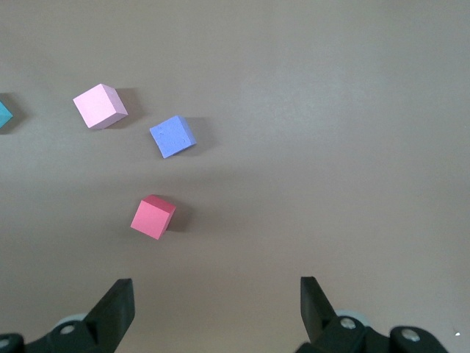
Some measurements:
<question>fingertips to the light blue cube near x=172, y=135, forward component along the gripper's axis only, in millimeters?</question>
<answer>About 368 millimeters.</answer>
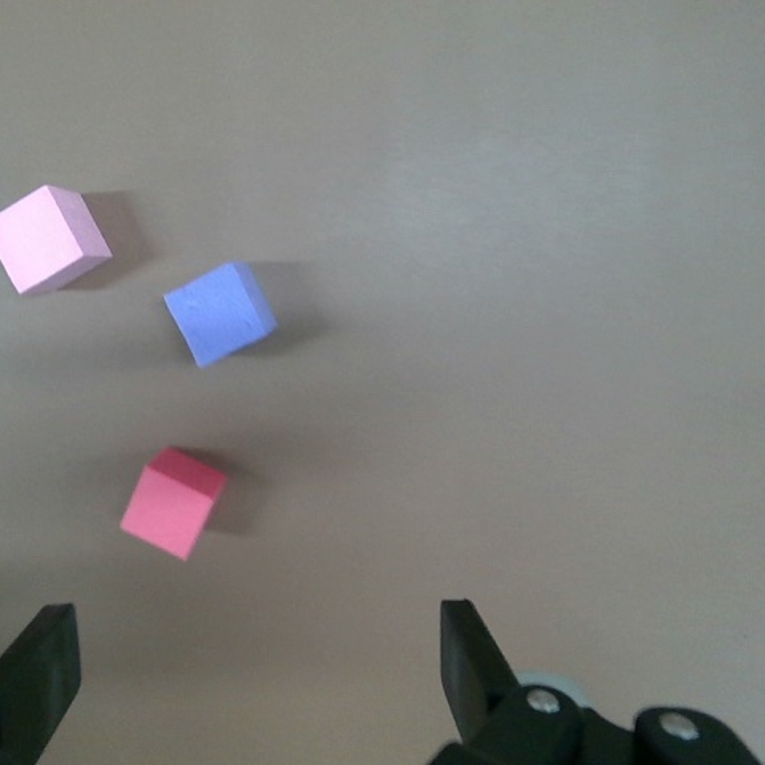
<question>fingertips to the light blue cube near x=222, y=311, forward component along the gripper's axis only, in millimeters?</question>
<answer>About 306 millimeters.</answer>
